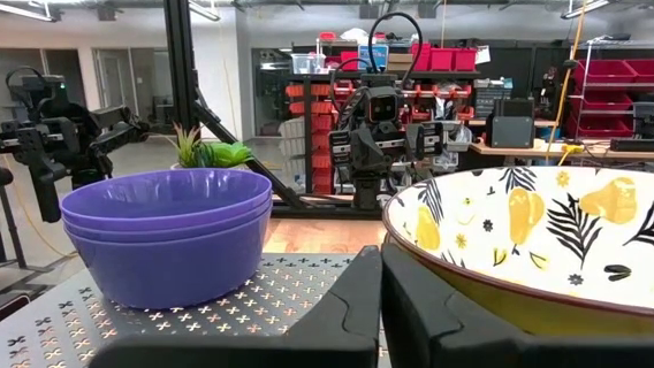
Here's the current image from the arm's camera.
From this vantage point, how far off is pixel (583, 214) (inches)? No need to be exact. Roughly 7in from the viewpoint.
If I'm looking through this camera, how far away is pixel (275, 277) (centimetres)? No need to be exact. It's about 24cm away.
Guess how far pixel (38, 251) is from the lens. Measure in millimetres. It's roughly 2708mm from the lens.
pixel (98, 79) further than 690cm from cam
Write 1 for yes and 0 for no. 0
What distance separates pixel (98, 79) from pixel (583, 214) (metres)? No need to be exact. Looks like 6.10m.
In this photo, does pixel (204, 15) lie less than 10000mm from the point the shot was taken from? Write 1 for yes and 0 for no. 1
